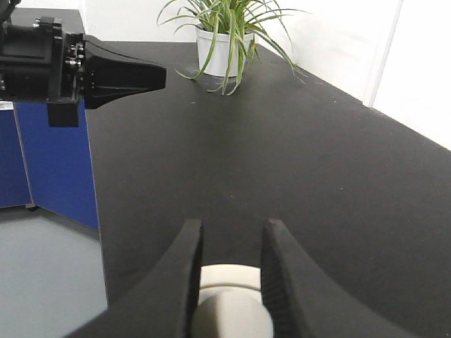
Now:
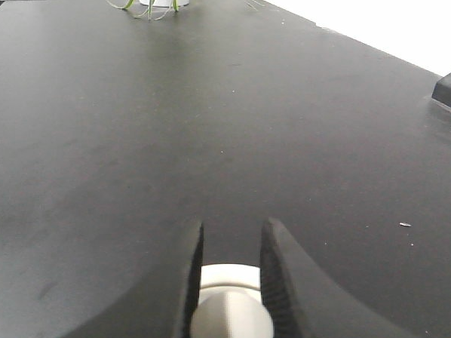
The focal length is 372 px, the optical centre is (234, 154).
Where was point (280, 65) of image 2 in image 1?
[361, 156]
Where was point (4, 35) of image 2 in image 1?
[115, 114]
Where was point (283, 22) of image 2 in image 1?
[335, 100]
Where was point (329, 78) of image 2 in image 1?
[408, 174]
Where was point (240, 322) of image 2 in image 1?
moved
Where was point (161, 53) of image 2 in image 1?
[259, 141]
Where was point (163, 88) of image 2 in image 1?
[286, 184]
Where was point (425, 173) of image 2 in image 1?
out of view
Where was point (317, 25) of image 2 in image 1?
[365, 105]
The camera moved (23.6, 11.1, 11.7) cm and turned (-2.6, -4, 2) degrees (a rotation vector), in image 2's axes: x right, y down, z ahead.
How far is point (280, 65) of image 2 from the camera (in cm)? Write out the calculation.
Same point in image 1: (361, 156)
Lens distortion: small
Without the rotation = (361, 156) rotated by (2.6, 4, -2) degrees = (391, 134)
Disparity in x = 391 - 280 = 111 px
Pixels from centre = 391 - 234 = 157 px
Depth = (focal length * move right - pixels from centre * move ahead) / disparity = (372 * 23.6 - 157 * 11.7) / 111 = (8779.2 - 1836.9) / 111 = 6942.3 / 111 = 62.5 cm
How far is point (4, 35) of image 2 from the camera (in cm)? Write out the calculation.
Same point in image 1: (115, 114)
Lens distortion: small
Without the rotation = (115, 114) rotated by (2.6, 4, -2) degrees = (141, 101)
Disparity in x = 141 - 4 = 137 px
Pixels from centre = 141 - 234 = -93 px
Depth = (focal length * move right - pixels from centre * move ahead) / disparity = (372 * 23.6 - (-93) * 11.7) / 137 = (8779.2 - (-1088.1)) / 137 = 9867.3 / 137 = 72.0 cm
